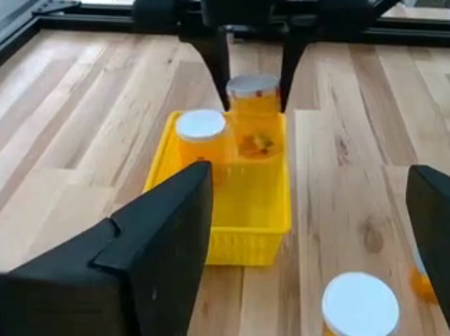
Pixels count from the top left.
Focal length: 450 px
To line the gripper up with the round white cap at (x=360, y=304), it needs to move forty millimetres to the right.
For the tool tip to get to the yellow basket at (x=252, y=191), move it thirty-three millimetres to the left, one hundred sixty-five millimetres down and two hundred eighty-two millimetres forward.
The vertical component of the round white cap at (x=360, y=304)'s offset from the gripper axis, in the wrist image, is one hundred forty-four millimetres down.
